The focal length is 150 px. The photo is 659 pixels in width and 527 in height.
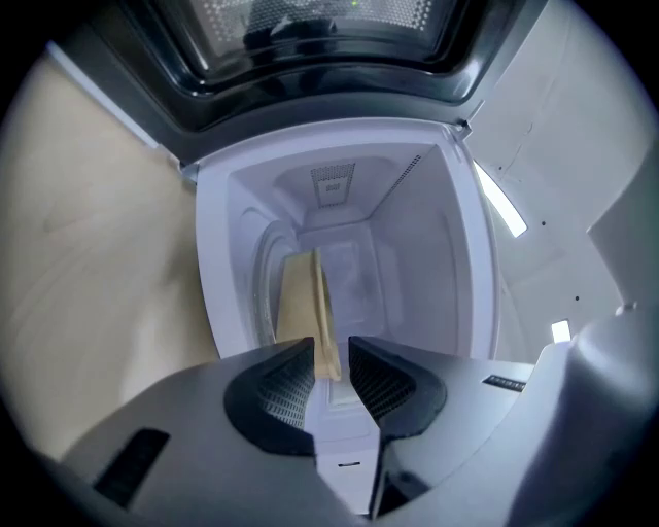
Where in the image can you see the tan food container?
(301, 300)

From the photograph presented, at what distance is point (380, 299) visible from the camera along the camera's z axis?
1.177ft

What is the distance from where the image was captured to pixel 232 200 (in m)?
0.105

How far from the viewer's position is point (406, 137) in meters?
0.095

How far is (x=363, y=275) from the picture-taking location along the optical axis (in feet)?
1.188

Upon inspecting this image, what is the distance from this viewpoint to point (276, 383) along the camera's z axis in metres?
0.061

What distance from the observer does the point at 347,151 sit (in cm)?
10.5

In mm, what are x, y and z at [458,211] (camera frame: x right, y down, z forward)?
(100, -40, 98)

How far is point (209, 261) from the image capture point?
96 millimetres

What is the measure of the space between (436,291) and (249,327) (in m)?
0.179

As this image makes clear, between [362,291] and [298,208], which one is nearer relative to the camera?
[298,208]

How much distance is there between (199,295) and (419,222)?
0.230m

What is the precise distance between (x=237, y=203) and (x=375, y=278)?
1.049ft

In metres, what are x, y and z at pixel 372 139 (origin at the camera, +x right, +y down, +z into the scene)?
(0.031, -0.092, 0.096)

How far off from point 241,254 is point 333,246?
0.864 ft

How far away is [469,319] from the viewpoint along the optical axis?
99 mm

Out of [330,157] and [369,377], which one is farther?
[330,157]
